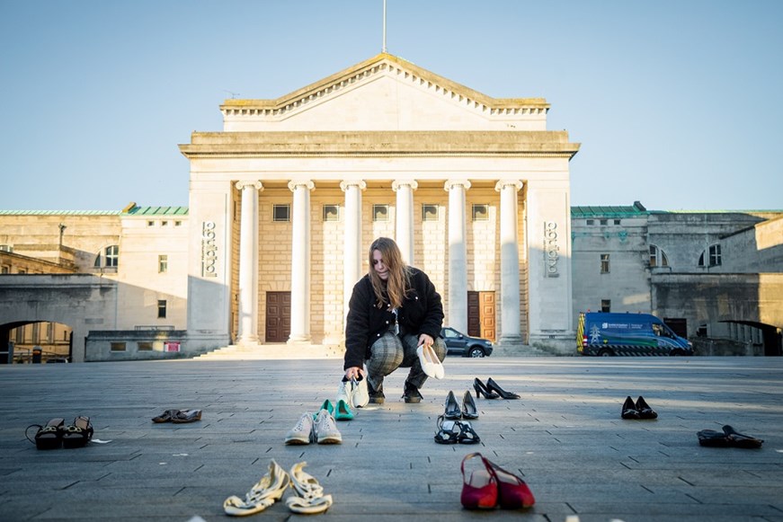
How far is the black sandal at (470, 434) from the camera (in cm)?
620.7
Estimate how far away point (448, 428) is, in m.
6.148
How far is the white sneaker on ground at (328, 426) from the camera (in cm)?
616.8
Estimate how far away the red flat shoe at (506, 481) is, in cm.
386.1
